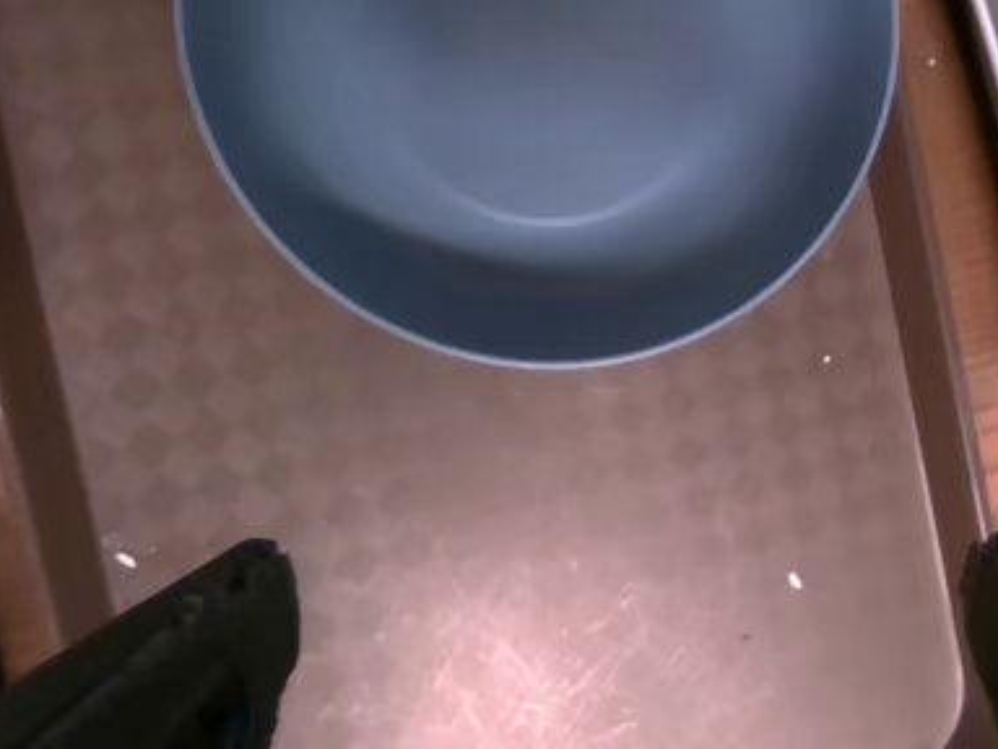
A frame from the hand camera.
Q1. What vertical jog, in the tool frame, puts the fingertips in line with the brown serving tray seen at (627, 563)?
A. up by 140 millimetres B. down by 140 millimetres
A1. B.

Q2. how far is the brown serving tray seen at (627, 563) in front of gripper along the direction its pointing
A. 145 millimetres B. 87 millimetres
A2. A.

